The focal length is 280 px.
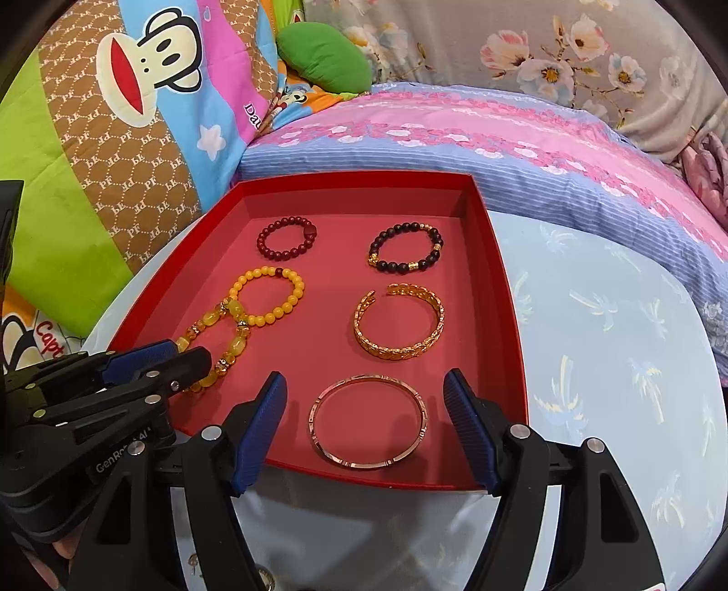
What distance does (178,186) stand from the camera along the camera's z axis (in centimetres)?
28.9

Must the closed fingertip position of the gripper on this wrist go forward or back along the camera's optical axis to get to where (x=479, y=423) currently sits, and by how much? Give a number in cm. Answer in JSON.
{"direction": "back", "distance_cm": 5.0}

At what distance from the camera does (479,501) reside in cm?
10.5

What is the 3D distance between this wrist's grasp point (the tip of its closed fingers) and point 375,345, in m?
0.040

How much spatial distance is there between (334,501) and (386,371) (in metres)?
0.079

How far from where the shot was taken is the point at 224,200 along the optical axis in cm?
24.5

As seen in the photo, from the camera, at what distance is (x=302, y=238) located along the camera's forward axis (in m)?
0.257

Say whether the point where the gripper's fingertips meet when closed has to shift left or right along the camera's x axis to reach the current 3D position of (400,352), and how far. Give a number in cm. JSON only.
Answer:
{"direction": "right", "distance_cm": 1.9}

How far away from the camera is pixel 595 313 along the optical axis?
6.55 inches

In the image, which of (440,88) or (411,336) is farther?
(440,88)

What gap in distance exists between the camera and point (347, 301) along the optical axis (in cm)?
20.0

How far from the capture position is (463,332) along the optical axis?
172 mm

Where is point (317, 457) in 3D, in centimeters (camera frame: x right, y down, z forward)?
(-2.4, 7.8, 12.9)

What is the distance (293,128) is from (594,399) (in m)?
0.587

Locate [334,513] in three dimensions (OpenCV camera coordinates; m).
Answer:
(-0.015, 0.100, 0.109)

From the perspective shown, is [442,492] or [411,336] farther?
[411,336]

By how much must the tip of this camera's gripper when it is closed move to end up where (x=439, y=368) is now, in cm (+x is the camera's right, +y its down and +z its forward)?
(4.2, 0.0, 2.8)

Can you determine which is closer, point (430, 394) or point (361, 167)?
point (430, 394)

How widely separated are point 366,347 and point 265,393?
3.17 inches

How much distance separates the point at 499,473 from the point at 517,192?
1.043 feet

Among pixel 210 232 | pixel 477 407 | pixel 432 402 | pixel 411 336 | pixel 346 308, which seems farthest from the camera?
pixel 210 232

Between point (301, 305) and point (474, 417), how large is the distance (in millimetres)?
149

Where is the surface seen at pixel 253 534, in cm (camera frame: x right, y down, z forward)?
(-5.7, 11.7, 10.0)

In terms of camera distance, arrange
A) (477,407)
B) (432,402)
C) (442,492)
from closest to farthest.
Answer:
(477,407) < (442,492) < (432,402)

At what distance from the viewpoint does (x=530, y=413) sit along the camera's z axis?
0.428 feet

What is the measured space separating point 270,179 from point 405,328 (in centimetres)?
20.5

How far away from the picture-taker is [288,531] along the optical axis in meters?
0.102
